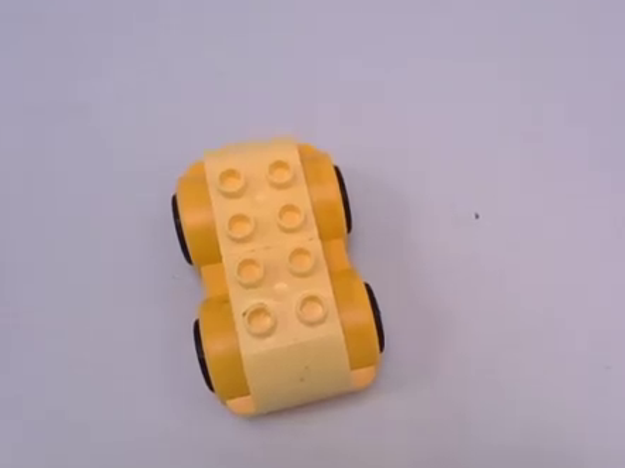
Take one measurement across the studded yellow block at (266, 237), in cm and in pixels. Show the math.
Real size ≈ 8.7 cm
Edges: (246, 145), (303, 402)
Apparent size = √((303 − 246)² + (402 − 145)²) = 263 px
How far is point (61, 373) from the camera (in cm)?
19.4
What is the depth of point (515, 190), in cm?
23.4
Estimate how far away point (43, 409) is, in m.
0.190
